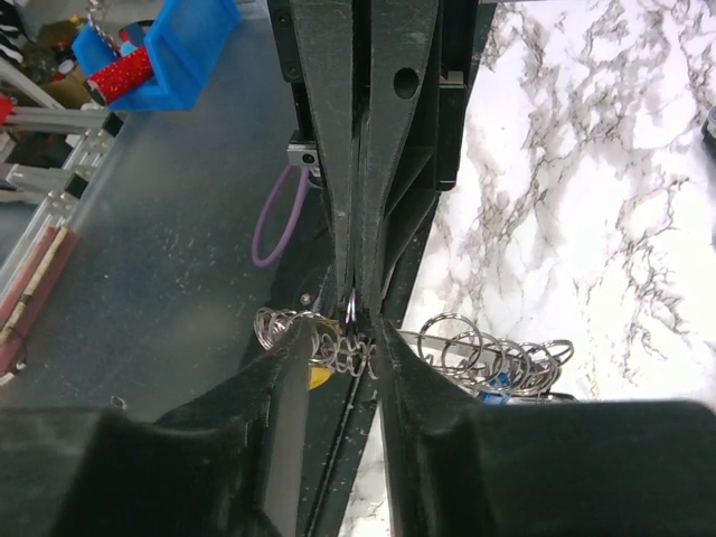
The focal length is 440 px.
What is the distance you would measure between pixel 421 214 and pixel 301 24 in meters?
0.089

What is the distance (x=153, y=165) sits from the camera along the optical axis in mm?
637

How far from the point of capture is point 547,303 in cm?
39.0

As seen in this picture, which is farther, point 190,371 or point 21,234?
point 21,234

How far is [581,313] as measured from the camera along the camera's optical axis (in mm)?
378

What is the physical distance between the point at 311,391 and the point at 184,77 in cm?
49.1

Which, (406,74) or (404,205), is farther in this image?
(404,205)

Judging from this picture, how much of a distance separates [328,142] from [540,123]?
1.302 feet

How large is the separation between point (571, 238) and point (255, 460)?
1.322 ft

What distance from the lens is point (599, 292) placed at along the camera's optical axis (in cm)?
38.0

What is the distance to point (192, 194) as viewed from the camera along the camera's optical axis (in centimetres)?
58.7

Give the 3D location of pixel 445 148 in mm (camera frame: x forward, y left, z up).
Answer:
(184, -36, 52)

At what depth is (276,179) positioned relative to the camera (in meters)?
0.547

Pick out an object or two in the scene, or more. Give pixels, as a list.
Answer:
- keyring (282, 324)

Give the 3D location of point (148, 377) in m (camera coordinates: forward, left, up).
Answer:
(0.489, 0.238, -0.120)

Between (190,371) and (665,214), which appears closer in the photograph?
(665,214)

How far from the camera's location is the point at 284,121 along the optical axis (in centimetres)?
58.6

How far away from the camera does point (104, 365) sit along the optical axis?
1.690 feet
